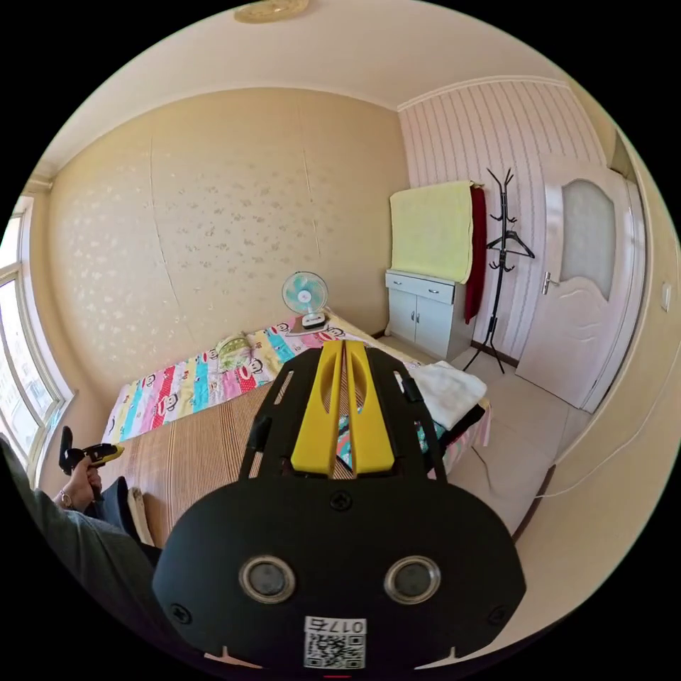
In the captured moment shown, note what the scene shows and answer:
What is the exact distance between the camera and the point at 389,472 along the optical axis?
5.8 centimetres

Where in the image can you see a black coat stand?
(499, 262)

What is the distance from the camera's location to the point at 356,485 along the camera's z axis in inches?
1.89

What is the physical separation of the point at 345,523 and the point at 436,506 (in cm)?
2.5

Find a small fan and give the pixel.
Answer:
[306,294]

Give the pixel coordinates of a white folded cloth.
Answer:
(447, 391)

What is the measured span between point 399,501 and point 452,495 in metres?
0.016

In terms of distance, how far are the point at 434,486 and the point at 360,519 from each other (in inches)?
0.92

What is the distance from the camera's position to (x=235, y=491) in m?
0.044

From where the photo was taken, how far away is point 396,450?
0.063 metres

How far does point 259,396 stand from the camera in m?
0.901

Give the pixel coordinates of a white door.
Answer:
(586, 284)

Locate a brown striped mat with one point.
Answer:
(198, 447)

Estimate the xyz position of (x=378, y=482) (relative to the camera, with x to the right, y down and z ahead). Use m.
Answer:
(0.011, 0.038, 0.049)

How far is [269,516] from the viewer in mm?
39

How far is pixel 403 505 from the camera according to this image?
0.042 m

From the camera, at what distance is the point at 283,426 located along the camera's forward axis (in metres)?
0.071

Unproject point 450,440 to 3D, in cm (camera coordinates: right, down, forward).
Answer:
(31.0, 25.6, 47.0)

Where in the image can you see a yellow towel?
(433, 231)
